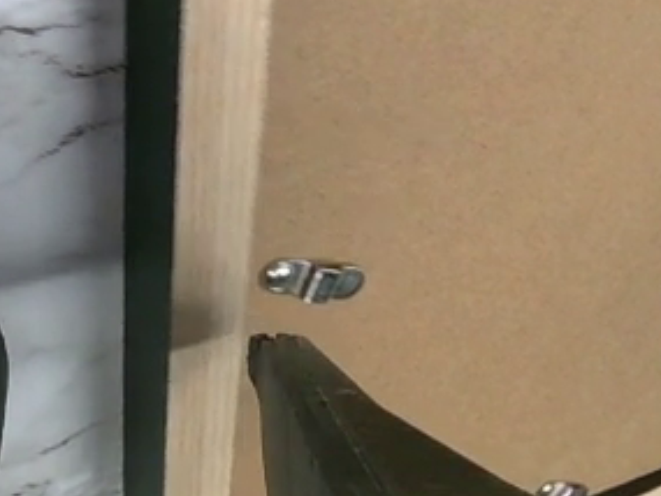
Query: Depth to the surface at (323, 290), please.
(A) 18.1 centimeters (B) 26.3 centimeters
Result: A
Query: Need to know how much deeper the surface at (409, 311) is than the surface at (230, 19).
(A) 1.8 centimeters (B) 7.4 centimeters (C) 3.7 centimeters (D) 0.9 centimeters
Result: B
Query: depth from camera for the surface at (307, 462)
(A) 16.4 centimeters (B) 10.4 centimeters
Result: B
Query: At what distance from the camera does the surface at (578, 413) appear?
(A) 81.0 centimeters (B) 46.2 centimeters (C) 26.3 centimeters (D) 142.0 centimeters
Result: C
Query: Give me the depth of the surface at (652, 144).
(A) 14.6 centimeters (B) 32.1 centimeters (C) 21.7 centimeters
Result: C
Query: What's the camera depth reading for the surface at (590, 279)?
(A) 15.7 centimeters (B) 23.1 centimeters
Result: B
